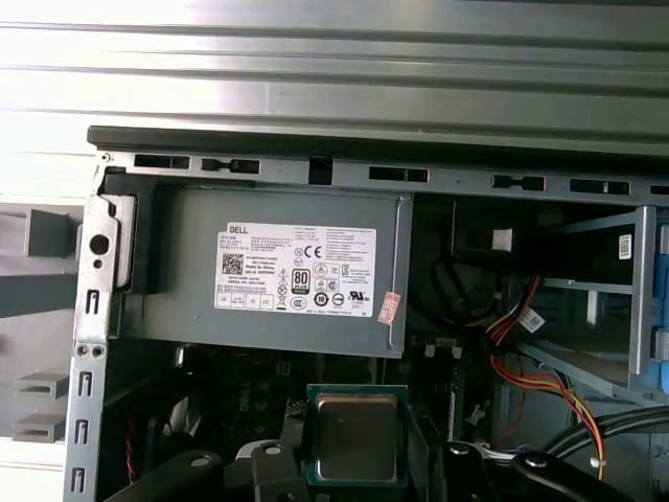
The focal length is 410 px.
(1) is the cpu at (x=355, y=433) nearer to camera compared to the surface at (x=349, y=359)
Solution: Yes.
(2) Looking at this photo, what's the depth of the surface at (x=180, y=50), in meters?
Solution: 0.371 meters, roughly.
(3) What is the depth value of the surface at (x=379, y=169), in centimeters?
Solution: The depth is 19.3 centimeters.
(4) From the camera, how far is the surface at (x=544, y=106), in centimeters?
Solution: Close to 35.4 centimeters.
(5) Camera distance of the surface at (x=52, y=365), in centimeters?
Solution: The camera is 36.2 centimeters from the surface at (x=52, y=365).
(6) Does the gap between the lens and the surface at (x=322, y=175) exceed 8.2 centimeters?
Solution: Yes.
